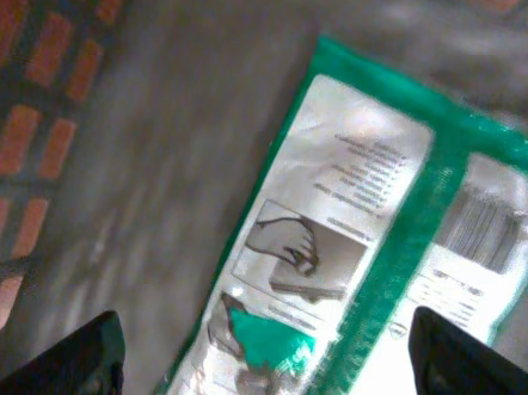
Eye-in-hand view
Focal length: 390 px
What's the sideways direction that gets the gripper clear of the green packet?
left
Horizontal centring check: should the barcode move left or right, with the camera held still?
left
